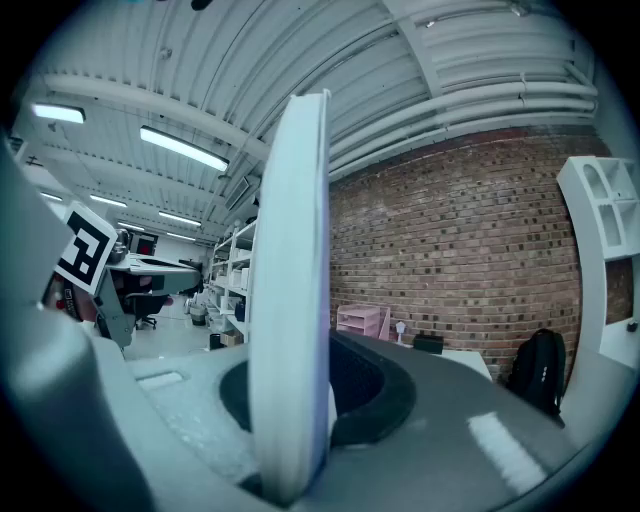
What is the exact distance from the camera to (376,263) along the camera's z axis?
1328 mm

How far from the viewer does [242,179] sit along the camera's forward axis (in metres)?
2.123

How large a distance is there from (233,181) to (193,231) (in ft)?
10.882

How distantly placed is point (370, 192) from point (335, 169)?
1.653 feet

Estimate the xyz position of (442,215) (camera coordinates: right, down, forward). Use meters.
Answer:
(0.972, -0.314, 0.993)

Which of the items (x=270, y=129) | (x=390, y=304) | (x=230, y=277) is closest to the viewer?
(x=390, y=304)

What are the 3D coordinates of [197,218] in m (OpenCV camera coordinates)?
(-3.831, -1.147, 3.936)

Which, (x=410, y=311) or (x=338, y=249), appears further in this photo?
(x=338, y=249)

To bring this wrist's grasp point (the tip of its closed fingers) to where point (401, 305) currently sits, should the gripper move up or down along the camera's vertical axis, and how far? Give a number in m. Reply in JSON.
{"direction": "down", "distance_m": 0.355}

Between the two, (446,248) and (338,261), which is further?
(338,261)

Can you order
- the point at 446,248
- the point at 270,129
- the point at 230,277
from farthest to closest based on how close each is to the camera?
the point at 230,277
the point at 270,129
the point at 446,248

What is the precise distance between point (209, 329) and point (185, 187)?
9.924 ft

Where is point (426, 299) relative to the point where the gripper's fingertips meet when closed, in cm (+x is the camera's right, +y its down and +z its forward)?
(81.4, 28.4, 88.2)

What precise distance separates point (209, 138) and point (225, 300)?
2.401 m

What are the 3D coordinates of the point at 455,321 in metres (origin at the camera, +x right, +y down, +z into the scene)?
(0.960, 0.471, 0.810)

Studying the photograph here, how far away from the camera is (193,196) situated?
8.476 ft

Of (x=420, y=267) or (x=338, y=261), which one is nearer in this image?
(x=420, y=267)

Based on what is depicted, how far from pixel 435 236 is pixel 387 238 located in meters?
0.406

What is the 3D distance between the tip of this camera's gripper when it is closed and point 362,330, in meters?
1.117

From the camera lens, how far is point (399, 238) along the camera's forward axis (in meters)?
1.218

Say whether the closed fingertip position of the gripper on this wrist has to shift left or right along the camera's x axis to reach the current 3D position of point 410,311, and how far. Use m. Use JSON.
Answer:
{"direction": "right", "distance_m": 0.718}

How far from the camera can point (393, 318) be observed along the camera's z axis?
112.7 centimetres

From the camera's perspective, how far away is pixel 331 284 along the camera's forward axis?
1626 millimetres

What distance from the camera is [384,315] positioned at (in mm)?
1182

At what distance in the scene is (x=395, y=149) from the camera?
1.312m

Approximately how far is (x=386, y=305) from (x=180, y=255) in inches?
244.83

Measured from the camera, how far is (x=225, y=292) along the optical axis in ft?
7.151
